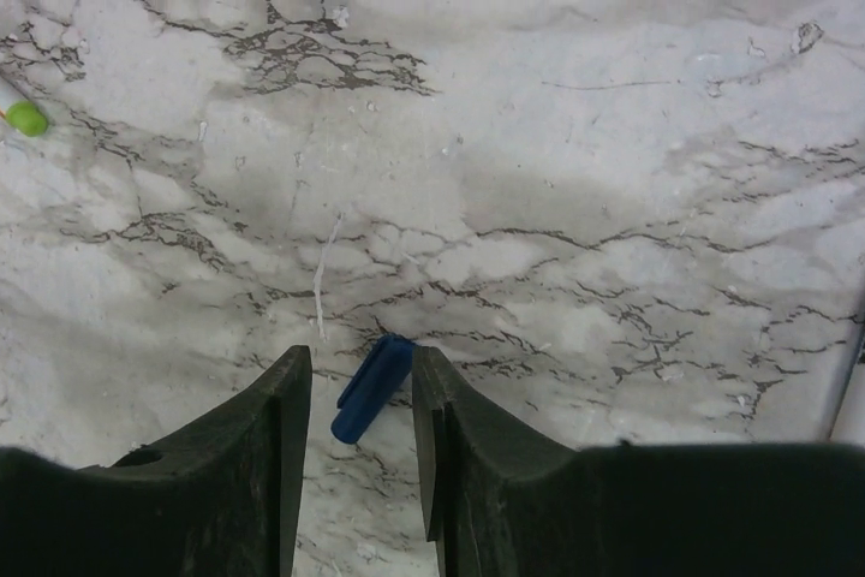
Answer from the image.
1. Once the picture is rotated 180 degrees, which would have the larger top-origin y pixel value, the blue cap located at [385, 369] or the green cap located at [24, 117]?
the green cap
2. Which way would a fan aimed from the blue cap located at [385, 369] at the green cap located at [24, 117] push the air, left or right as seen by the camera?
left
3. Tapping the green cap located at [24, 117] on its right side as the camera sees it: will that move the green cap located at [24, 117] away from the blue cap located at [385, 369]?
yes
